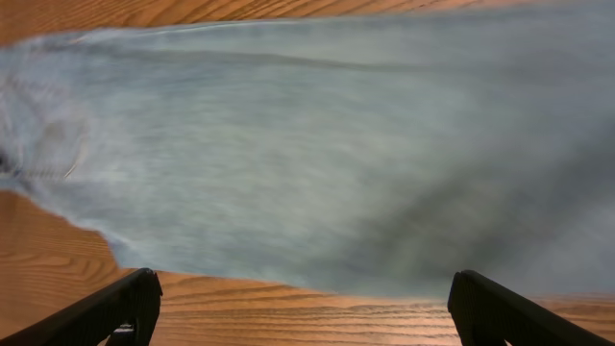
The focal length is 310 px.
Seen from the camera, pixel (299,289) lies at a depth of 0.29 meters.
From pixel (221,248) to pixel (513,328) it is 0.29 meters.
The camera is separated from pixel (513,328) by 0.07 meters.
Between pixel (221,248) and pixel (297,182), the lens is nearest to pixel (297,182).
